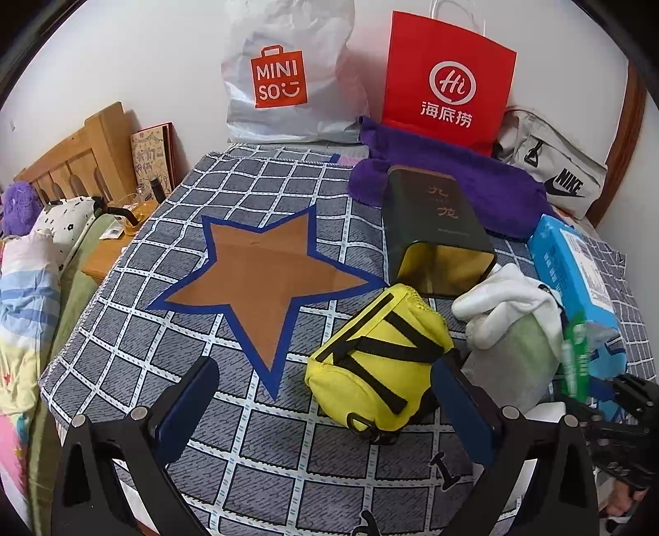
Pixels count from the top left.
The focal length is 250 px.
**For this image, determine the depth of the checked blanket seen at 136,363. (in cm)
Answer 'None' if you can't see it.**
around 15.0cm

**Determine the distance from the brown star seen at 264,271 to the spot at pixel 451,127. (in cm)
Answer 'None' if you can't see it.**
around 41.5cm

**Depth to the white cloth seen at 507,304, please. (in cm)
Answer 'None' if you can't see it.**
around 14.4cm

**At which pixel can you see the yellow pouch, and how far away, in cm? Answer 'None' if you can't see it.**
381,355, 15.8cm

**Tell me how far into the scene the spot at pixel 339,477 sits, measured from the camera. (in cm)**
around 12.3cm

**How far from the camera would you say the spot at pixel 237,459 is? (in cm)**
around 12.4cm

